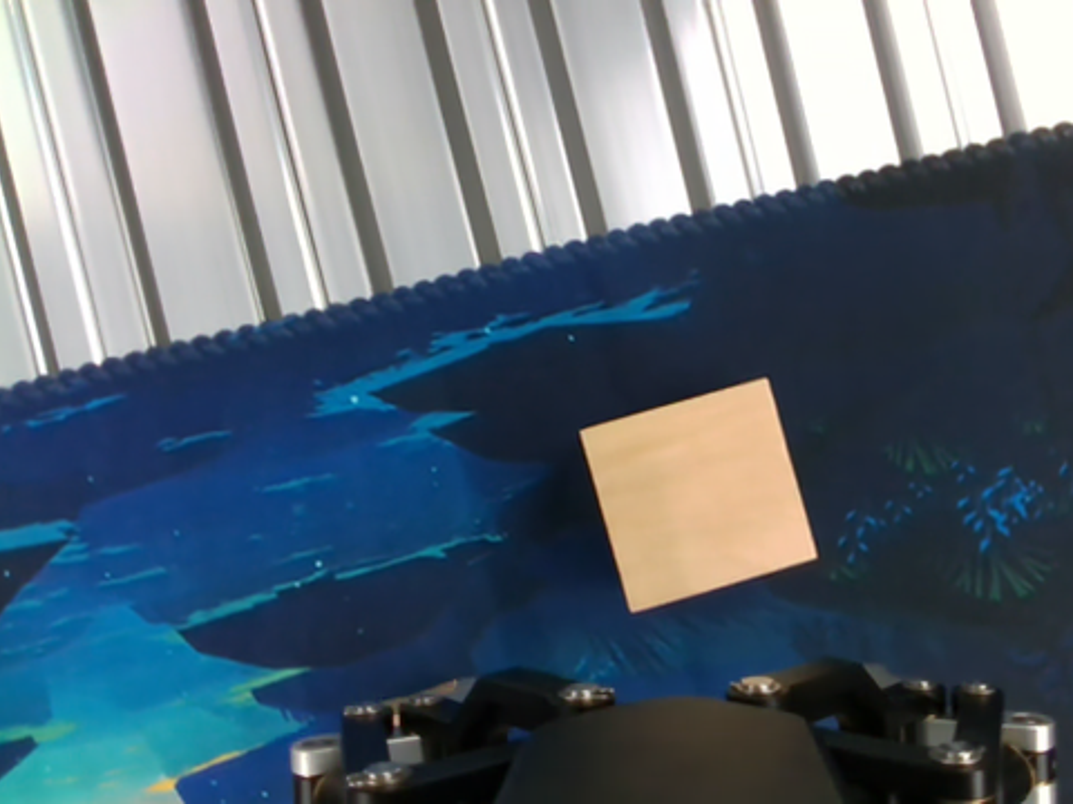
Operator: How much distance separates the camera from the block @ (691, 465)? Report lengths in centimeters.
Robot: 31.2 centimeters
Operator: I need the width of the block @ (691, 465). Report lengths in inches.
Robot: 2.3 inches
